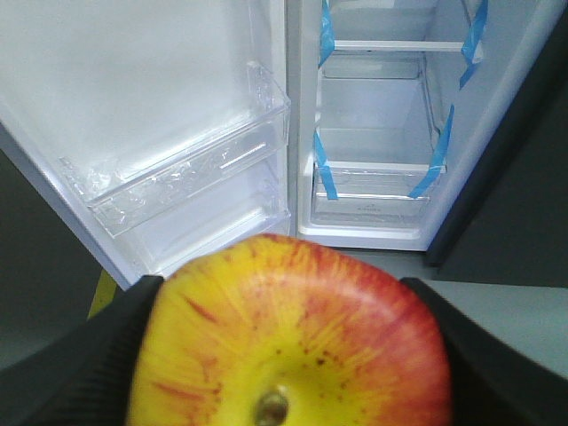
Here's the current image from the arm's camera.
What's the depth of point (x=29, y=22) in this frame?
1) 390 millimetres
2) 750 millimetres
1
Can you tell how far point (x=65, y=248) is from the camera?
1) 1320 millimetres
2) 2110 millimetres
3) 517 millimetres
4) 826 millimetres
1
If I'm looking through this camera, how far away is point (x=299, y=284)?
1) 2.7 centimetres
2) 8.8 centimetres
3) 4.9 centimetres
2
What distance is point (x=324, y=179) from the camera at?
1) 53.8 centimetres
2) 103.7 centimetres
2
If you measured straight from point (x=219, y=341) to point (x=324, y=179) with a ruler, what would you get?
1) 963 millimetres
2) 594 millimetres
1
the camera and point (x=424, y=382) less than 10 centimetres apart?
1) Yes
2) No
1
